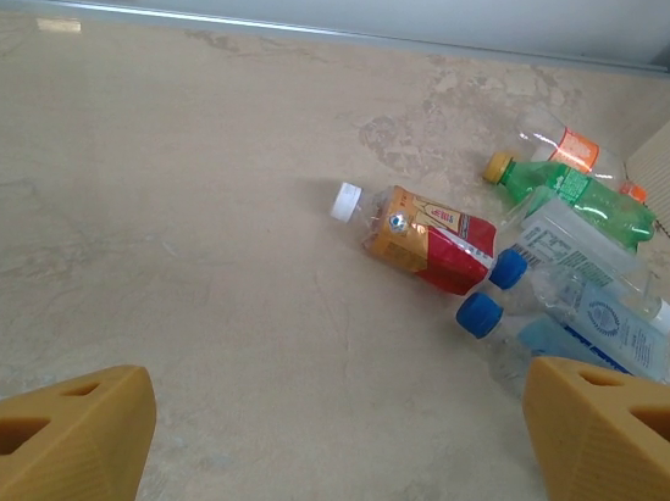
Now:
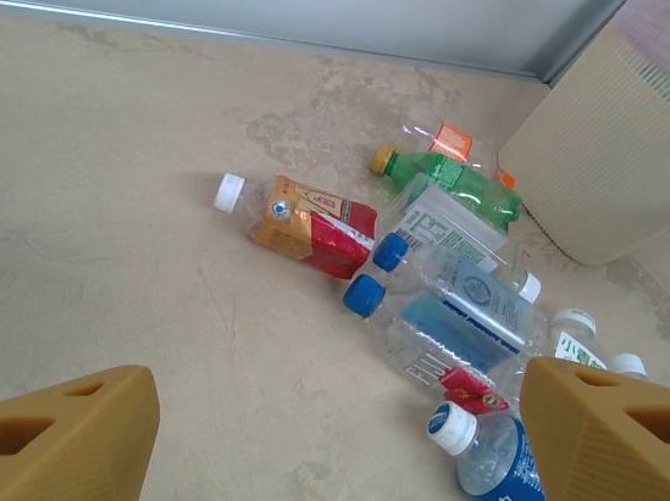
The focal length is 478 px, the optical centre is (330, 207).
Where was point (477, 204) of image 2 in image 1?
[604, 220]
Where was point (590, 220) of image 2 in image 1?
out of view
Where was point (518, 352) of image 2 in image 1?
hidden
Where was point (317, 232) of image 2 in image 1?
[434, 247]
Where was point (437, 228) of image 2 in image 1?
[559, 246]
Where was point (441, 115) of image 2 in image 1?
[560, 118]
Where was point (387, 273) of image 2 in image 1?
[503, 292]
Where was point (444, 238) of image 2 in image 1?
[566, 257]
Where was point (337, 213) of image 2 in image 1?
[455, 229]
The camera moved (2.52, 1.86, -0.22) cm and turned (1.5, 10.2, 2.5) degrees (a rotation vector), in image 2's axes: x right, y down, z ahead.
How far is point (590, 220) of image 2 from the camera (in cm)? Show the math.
Same point in image 1: out of view, so can't triangulate
Estimated depth: about 56.6 cm
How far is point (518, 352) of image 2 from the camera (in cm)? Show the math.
Same point in image 1: hidden, so can't triangulate
Estimated depth: about 39.0 cm
